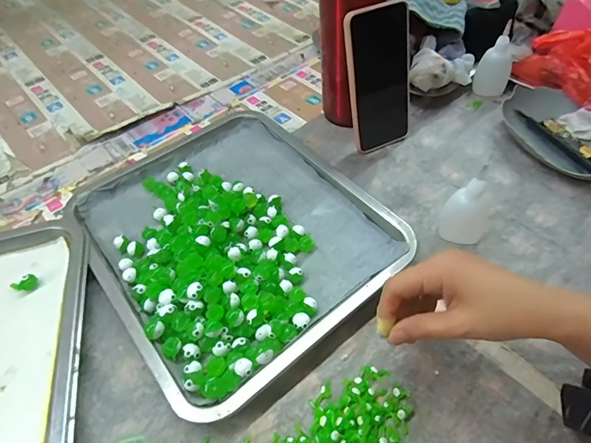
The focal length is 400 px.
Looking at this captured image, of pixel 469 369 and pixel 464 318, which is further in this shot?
pixel 469 369

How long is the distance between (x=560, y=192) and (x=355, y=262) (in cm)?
25.4

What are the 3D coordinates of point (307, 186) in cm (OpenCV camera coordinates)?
(1.6, -4.1, 47.0)

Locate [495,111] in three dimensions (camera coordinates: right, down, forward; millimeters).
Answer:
(269, -147, 521)

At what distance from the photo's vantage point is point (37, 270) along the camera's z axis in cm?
42.1

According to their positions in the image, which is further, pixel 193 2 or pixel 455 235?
pixel 193 2

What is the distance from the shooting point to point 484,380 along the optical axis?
1.062 ft

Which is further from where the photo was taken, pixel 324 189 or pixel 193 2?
pixel 193 2

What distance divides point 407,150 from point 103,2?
0.69 m

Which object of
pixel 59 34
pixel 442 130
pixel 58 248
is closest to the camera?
pixel 58 248

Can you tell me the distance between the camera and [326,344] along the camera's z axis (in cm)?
35.7

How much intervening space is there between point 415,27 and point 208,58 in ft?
1.09

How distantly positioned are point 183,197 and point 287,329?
0.20m

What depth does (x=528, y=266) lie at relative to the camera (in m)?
0.38

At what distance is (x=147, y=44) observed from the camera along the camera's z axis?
2.309 feet

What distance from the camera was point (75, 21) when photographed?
756 mm

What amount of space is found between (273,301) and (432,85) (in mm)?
372

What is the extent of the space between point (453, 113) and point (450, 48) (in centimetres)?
9.9

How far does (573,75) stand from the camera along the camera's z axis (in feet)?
1.58

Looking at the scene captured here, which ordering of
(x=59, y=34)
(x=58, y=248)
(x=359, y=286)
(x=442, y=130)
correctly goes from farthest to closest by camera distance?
(x=59, y=34) > (x=442, y=130) > (x=58, y=248) > (x=359, y=286)

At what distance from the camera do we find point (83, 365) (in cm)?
36.1

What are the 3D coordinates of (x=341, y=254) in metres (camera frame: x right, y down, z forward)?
(0.047, 0.033, 0.410)

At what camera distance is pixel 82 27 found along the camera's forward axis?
742 millimetres
